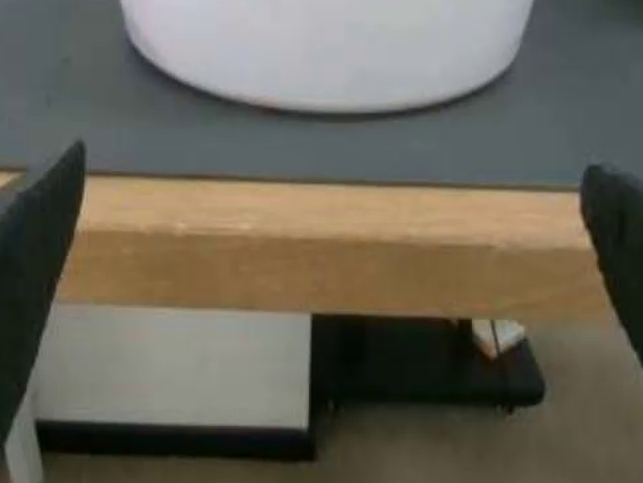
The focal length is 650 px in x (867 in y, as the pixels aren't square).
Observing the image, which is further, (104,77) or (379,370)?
(379,370)

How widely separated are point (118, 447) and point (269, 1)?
3.335 ft

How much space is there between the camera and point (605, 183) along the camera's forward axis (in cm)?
12.1

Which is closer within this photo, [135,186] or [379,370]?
[135,186]

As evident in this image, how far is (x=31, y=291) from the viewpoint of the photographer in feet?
0.336

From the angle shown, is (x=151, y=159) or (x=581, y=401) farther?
(x=581, y=401)

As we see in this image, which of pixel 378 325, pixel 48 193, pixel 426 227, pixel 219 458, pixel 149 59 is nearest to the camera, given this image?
pixel 48 193

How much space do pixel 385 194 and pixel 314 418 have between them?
99.5 cm

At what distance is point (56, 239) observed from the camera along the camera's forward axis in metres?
0.113

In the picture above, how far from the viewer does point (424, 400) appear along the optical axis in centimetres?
124.7

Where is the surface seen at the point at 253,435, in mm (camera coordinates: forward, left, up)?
(1142, 119, -253)

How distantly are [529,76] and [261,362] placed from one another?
846mm

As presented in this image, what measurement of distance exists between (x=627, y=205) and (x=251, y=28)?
15.7 cm

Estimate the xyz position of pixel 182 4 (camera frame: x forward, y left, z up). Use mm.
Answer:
(241, 53, 68)

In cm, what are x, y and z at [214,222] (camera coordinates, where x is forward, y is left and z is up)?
(21.8, 3.7, 0.5)

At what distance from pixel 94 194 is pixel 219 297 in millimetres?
52

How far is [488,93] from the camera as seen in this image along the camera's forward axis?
0.288 meters

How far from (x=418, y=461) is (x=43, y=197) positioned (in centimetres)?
112.8

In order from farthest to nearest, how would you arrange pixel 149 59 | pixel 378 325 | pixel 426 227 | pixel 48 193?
1. pixel 378 325
2. pixel 149 59
3. pixel 426 227
4. pixel 48 193

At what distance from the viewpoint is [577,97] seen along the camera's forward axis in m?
0.289

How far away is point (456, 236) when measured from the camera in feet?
0.718

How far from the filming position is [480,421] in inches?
49.04

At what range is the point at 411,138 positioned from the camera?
0.839 feet
